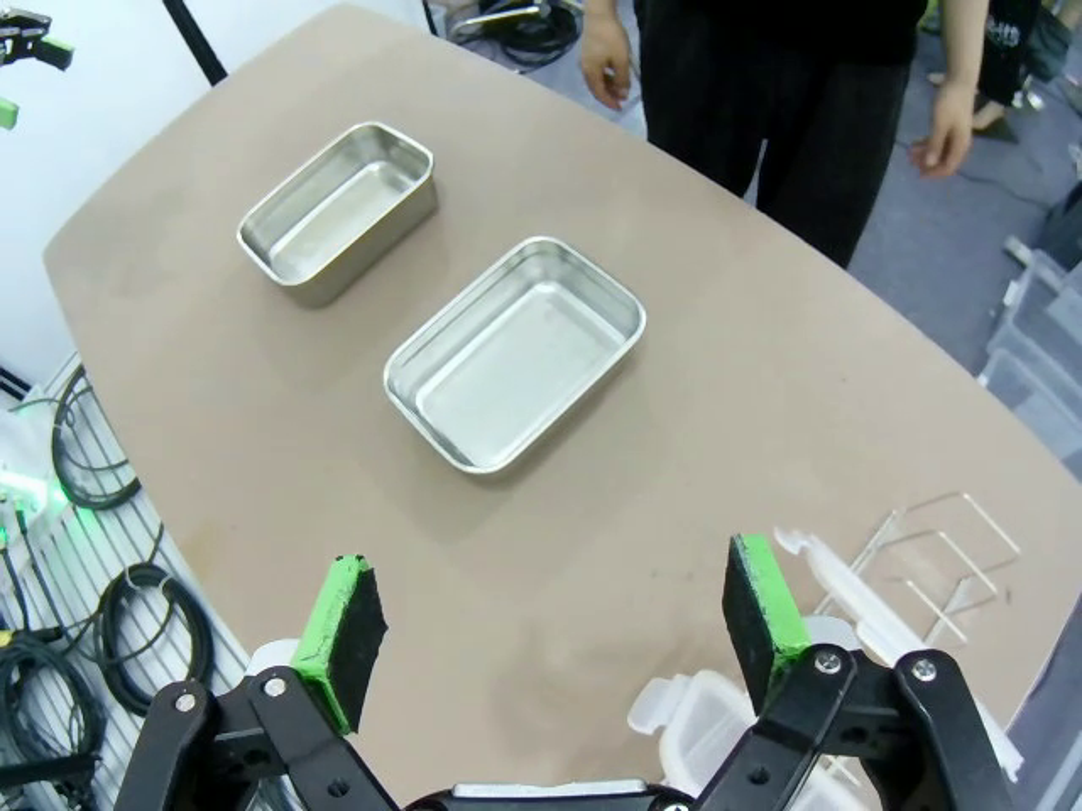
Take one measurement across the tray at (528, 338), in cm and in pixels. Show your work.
Real size ≈ 12.4 cm
Edges: (460, 293), (567, 408)
Apparent size = sqrt((567 - 460)^2 + (408 - 293)^2) = 157 px
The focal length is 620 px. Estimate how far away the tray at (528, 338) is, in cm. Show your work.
Depth = focal length * real size / apparent size = 620 * 12.4 / 157 = 49.0 cm
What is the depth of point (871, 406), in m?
0.463
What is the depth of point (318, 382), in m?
0.520
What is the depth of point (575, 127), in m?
0.599
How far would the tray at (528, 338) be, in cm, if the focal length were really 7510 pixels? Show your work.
Depth = focal length * real size / apparent size = 7510 * 12.4 / 157 = 593.1 cm
